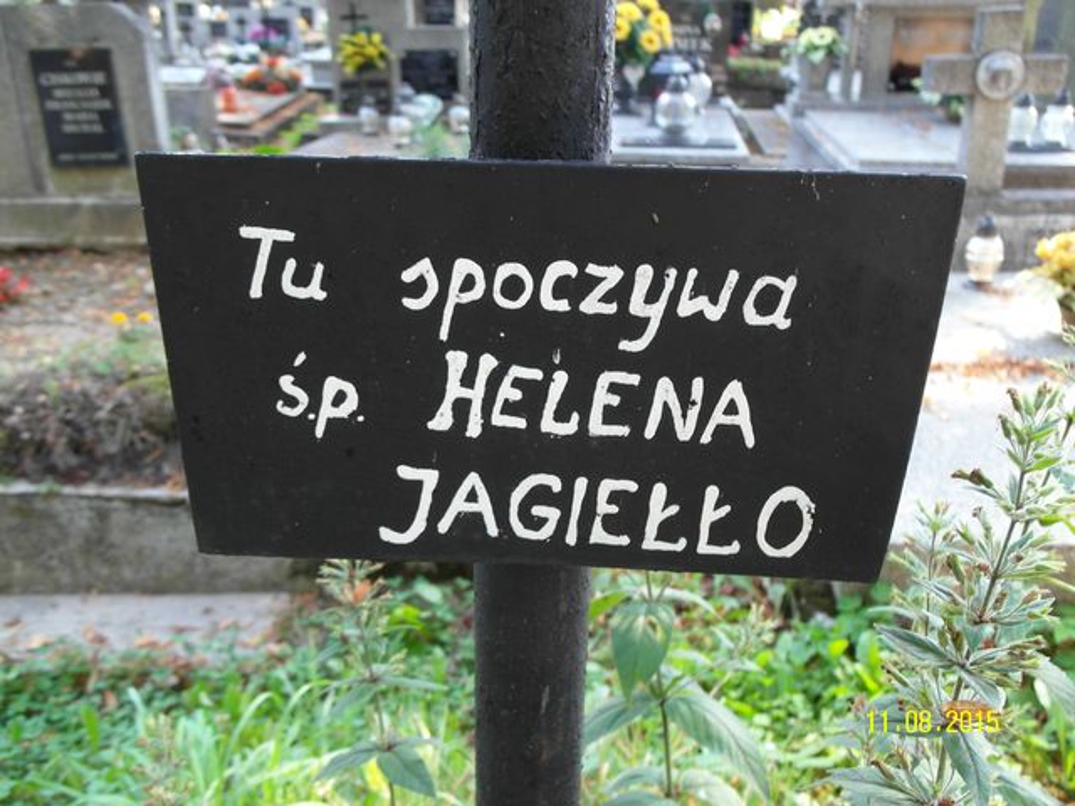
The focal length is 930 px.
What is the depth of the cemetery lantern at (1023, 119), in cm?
446.5
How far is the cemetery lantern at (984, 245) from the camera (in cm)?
343.4
